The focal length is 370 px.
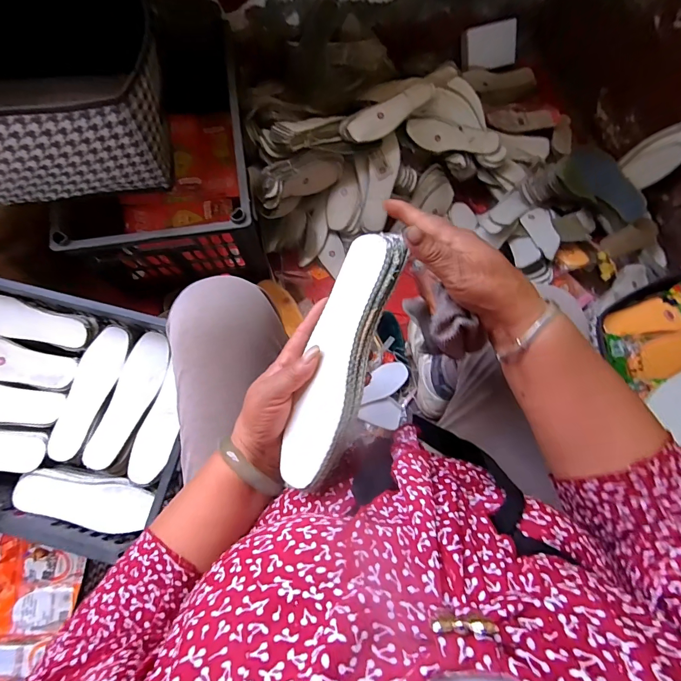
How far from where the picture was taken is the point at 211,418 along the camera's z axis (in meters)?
0.38

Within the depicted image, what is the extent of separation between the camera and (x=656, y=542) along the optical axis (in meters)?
0.25

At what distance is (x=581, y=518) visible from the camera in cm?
31.1

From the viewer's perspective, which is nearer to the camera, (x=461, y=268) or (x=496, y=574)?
(x=496, y=574)

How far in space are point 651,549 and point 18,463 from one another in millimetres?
923

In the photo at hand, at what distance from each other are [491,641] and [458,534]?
0.07m

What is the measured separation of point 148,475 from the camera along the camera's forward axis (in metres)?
0.58

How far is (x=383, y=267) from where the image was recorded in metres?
0.30

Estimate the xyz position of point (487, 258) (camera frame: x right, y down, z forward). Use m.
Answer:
(0.114, -0.063, 0.285)

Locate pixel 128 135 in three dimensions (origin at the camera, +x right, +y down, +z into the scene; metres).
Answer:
(-0.313, -0.303, 0.542)

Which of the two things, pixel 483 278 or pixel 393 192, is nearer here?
pixel 483 278

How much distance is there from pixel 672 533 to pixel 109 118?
2.458 ft

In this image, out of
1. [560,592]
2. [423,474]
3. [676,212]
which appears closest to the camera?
[560,592]

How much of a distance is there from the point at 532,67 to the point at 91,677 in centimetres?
154.5

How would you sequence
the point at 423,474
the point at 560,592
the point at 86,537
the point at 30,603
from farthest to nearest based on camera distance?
the point at 30,603 > the point at 86,537 > the point at 423,474 > the point at 560,592

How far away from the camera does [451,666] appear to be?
0.525ft

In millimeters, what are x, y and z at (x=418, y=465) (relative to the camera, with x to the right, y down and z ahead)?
(61, 97, 286)

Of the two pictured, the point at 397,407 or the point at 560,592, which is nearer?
the point at 560,592

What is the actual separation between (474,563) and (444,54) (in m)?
1.31

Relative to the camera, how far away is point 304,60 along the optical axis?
89.0 centimetres

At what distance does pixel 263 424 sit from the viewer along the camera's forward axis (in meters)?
0.31

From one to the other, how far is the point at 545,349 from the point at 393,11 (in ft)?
3.44

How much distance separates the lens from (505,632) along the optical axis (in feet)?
0.56
